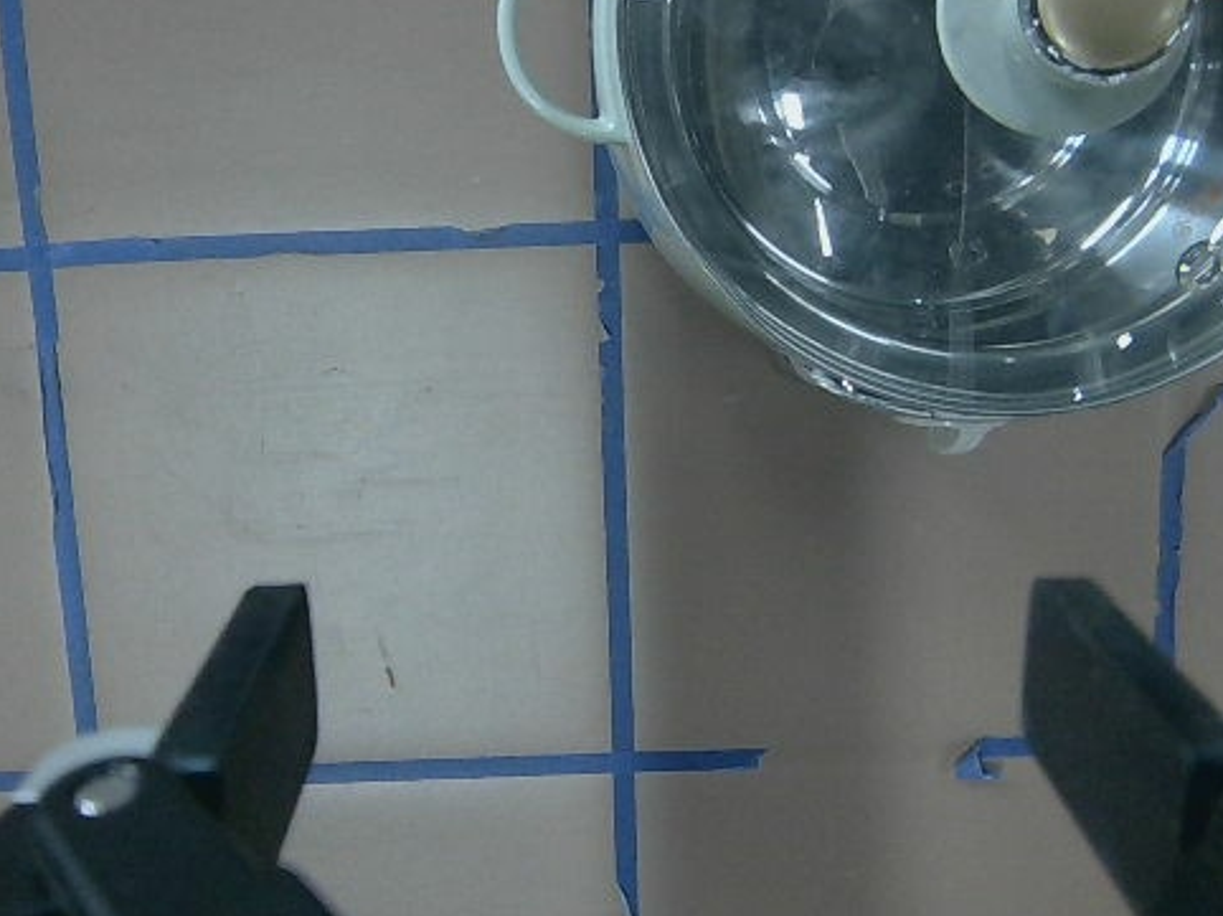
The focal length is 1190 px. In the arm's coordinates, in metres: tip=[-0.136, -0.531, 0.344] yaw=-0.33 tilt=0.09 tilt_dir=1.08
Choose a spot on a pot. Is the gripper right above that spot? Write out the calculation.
Pot: at (980, 34)
Spot straight below the gripper: (617, 322)
Error right in the image ≈ 0.092 m
Error up in the image ≈ 0.095 m
Image right, in the arm's axes = (cos(yaw), sin(yaw)) = (cos(-0.33), sin(-0.33)) = (0.946, -0.324)
Image up, in the arm's axes = (-sin(yaw), cos(yaw)) = (0.324, 0.946)
Move = error right × image right + error up × image up = 0.092 × (0.946, -0.324) + 0.095 × (0.324, 0.946) = (0.118, 0.060) m
Target = tip + move = (-0.136, -0.531) + (0.118, 0.060) = (-0.018, -0.471) m
Distance to move = √(0.118² + 0.060²) = 0.132 m
Lined up (within 0.02 m)? 0.132 ≥ 0.02, so no
